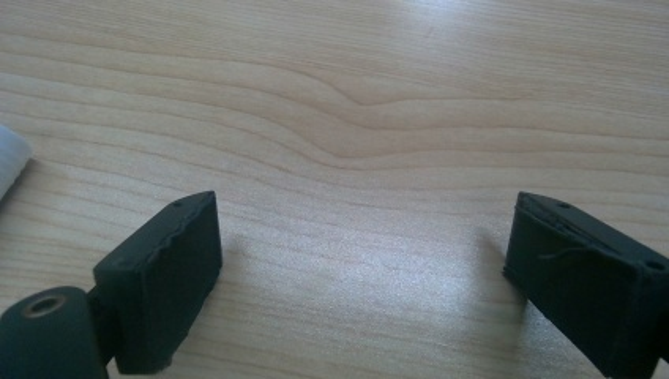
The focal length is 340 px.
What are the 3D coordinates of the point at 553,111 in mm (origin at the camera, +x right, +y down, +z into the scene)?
(84, -30, 131)

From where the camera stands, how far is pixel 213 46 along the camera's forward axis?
14.5 centimetres

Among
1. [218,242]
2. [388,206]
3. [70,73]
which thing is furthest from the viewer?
[70,73]

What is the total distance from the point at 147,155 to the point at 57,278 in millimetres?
46

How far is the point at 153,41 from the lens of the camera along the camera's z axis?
0.147 m

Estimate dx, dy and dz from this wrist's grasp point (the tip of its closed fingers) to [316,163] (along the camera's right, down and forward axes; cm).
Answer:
(-1.5, -1.5, 0.6)

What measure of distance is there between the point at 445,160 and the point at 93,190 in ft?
0.391

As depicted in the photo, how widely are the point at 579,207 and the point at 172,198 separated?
0.440 ft

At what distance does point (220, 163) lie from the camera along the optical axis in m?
0.118

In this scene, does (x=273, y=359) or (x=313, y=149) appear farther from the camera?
(x=313, y=149)

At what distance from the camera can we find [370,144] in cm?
12.2

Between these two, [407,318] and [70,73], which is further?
[70,73]

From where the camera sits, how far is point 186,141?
0.401 ft

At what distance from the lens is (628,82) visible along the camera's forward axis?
13.8 centimetres

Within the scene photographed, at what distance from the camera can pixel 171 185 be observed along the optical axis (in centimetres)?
11.4

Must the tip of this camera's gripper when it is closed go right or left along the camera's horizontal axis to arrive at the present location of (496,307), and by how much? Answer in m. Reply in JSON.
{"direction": "right", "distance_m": 0.037}

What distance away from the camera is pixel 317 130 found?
0.125 metres

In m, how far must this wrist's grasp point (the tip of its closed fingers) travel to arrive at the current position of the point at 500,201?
0.046

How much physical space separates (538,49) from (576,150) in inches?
2.01

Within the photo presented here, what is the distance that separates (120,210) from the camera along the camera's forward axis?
110mm

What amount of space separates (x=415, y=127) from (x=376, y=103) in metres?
0.018

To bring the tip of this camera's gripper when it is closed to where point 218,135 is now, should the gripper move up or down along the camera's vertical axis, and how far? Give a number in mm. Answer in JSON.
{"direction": "up", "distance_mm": 26}

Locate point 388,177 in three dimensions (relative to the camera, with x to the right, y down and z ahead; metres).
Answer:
(0.019, -0.004, 0.116)

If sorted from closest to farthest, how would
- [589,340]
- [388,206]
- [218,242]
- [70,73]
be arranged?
[589,340]
[218,242]
[388,206]
[70,73]

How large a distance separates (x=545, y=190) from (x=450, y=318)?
2.22 inches

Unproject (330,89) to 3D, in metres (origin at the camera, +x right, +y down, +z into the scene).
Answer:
(-0.001, -0.039, 0.134)

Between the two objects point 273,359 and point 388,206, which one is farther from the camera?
point 388,206
